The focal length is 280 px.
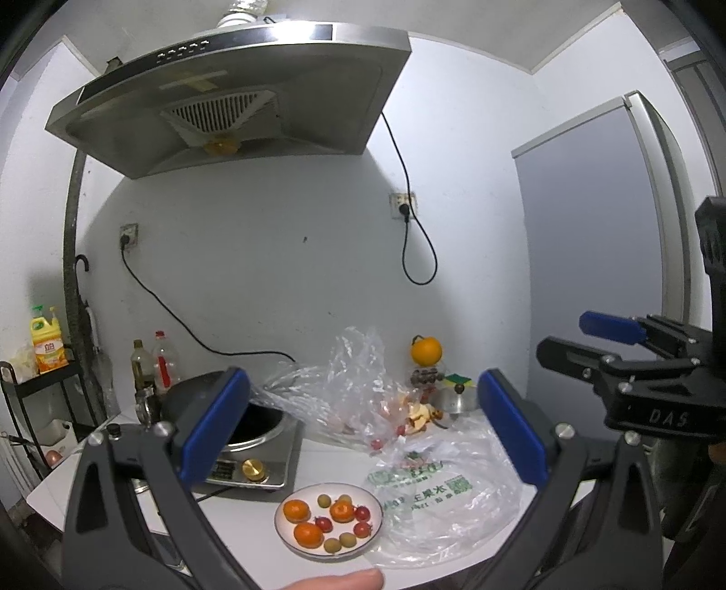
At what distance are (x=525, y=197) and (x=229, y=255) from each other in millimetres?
975

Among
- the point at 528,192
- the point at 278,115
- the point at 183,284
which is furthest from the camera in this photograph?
the point at 183,284

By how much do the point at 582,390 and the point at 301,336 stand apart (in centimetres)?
88.6

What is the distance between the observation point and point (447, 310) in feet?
3.130

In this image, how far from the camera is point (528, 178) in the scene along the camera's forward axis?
0.711m

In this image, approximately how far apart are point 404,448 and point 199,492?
0.449m

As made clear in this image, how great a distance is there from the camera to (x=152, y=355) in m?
0.697

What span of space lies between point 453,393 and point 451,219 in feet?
1.967

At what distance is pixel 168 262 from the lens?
0.778m

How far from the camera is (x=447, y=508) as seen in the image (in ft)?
1.197

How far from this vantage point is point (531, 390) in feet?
2.612

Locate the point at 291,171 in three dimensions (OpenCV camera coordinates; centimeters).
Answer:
(-23.3, -40.5, 84.3)

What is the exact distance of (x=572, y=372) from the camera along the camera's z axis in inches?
4.43

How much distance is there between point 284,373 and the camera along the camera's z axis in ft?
2.376

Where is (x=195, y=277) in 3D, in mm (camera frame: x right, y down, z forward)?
(-544, -53, 800)

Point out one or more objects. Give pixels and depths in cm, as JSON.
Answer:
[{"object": "range hood", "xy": [236, 91], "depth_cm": 49.7}, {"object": "dark wok", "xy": [254, 422], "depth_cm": 55.3}, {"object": "grey door", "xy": [590, 227], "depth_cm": 51.5}, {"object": "flat printed plastic bag", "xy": [436, 490], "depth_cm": 41.9}, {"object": "white plate", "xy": [280, 522], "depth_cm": 32.8}, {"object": "orange", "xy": [427, 350], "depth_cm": 80.7}]

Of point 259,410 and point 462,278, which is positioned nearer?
point 259,410

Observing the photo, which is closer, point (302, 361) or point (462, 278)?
point (302, 361)
